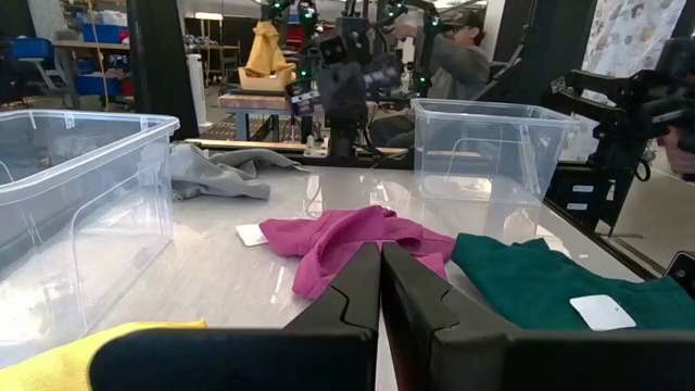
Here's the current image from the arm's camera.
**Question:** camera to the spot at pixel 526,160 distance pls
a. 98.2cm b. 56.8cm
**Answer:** b

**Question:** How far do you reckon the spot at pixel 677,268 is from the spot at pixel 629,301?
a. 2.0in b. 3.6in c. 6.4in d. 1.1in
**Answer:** b

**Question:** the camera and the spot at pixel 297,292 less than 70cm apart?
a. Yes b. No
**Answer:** a

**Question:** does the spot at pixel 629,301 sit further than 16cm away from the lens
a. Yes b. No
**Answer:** a

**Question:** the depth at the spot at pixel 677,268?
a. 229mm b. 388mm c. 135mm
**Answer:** b

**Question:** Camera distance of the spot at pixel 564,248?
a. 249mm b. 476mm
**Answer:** b

